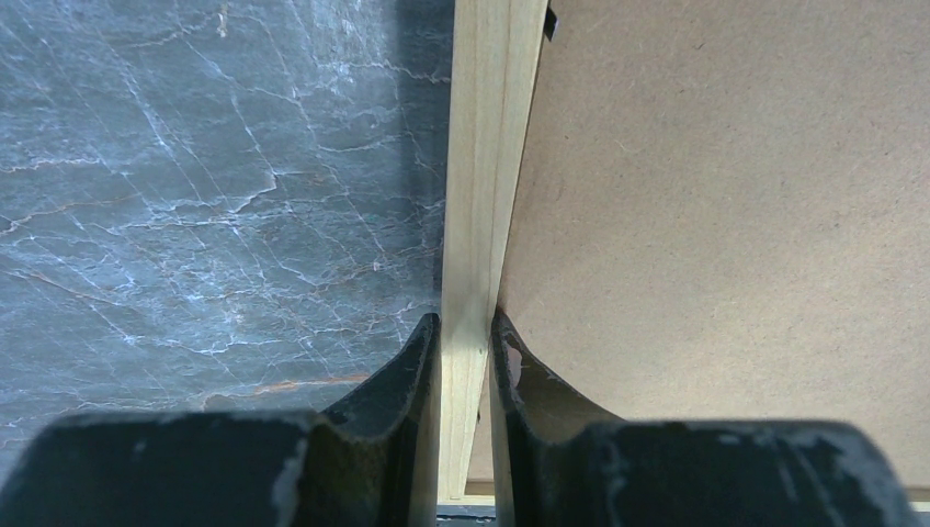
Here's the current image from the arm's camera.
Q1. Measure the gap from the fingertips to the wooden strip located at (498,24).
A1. 9.0 cm

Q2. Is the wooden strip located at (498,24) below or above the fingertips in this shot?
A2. above

